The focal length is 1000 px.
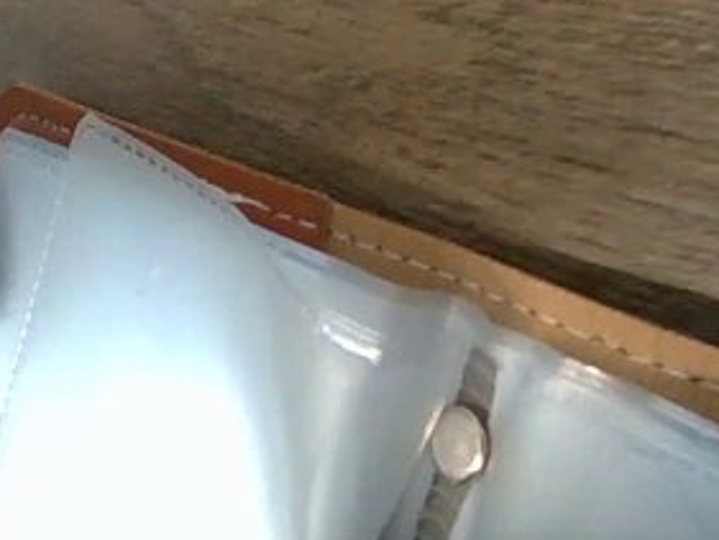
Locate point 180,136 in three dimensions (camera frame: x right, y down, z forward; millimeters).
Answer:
(-21, -15, 115)

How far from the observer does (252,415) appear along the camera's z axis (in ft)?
0.318

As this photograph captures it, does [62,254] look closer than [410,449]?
No

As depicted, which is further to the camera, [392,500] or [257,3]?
[257,3]

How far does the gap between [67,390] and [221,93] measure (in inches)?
1.50

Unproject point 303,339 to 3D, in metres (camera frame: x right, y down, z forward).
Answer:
(-0.005, 0.007, 0.095)

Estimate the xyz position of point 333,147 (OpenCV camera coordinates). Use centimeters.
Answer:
(-0.3, -1.2, 10.2)

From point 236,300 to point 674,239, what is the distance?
1.63 inches

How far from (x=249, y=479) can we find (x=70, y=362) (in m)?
0.029

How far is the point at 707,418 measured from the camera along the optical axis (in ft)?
0.239

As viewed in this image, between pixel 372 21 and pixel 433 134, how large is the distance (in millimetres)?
14

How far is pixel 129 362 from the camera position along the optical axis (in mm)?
107

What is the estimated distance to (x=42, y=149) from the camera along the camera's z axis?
117 millimetres

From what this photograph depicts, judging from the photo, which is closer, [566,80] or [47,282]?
[566,80]

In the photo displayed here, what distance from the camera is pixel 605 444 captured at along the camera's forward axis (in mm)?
77

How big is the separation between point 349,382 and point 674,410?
2.9 centimetres

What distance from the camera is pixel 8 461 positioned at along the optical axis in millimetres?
118

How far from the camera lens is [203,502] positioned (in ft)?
0.330

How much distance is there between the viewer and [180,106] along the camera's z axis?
116 millimetres

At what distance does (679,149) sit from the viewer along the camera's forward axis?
0.267 feet
